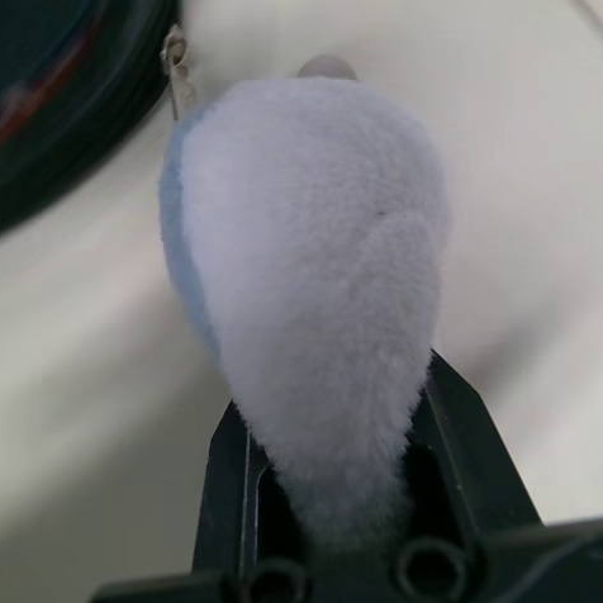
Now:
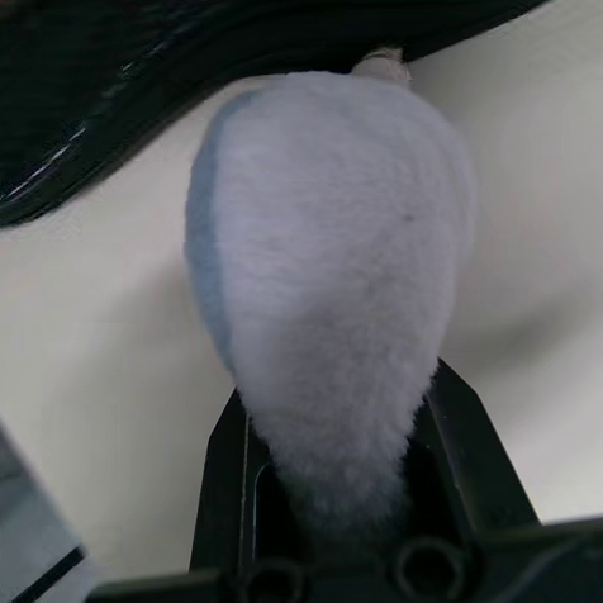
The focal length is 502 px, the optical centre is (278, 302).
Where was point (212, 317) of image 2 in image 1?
moved
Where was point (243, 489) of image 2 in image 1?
on the gripper
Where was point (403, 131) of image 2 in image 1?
moved
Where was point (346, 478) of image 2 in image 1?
moved
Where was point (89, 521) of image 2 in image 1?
out of view
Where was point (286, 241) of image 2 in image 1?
moved
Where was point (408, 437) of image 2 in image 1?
on the gripper
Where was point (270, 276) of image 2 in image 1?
moved
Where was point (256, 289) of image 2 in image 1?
moved
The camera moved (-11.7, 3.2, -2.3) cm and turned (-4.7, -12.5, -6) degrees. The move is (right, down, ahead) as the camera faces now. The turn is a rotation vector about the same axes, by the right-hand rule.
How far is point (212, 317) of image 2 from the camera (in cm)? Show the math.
Match in image 1: it moved, so can't triangulate
Depth ~ 6.2 cm
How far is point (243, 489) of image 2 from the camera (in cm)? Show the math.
Match in image 1: it moves with the camera, so can't triangulate
Depth ~ 6.2 cm
